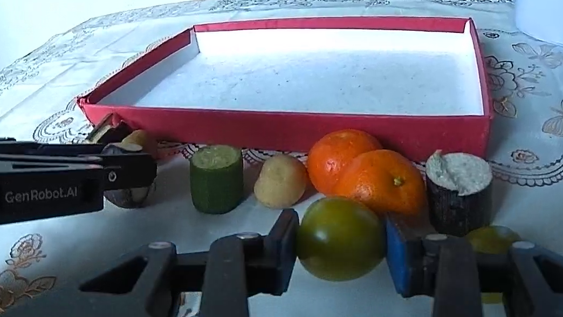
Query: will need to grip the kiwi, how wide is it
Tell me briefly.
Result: That'd be about 0.03 m.
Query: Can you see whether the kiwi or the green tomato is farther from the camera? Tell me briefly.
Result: The kiwi is the farther one.
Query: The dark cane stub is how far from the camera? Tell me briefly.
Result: I'd say 0.18 m.
